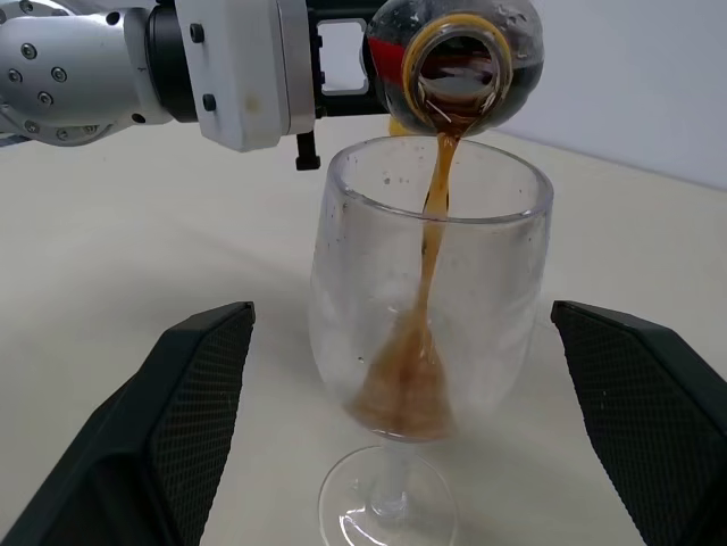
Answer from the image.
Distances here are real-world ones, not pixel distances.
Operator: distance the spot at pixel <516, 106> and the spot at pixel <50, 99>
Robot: approx. 19.2 cm
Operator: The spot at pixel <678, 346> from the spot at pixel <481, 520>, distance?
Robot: approx. 19.1 cm
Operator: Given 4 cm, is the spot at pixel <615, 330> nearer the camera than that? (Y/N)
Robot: N
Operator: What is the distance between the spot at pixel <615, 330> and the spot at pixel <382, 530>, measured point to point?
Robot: approx. 18.6 cm
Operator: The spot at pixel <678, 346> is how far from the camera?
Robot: approx. 7.2 cm
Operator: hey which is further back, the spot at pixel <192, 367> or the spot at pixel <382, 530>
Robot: the spot at pixel <382, 530>
